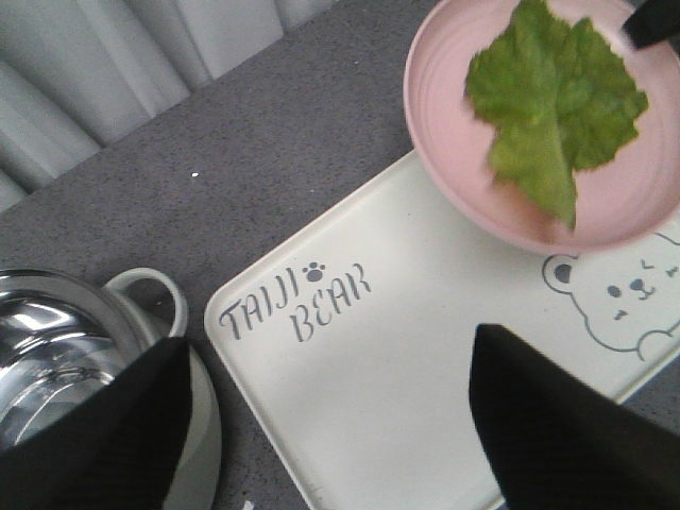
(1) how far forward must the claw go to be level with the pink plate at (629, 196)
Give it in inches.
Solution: The pink plate at (629, 196): 9.3 inches.
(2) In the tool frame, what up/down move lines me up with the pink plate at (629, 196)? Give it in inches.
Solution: It's 1.5 inches down in the gripper's frame.
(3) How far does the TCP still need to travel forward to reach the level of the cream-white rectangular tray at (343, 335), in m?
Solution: Approx. 0.281 meters.
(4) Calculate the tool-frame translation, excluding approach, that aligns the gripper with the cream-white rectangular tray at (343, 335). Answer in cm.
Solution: Shift 1.8 centimeters right and 17.3 centimeters down.
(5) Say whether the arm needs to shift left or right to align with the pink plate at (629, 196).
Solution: That's right.
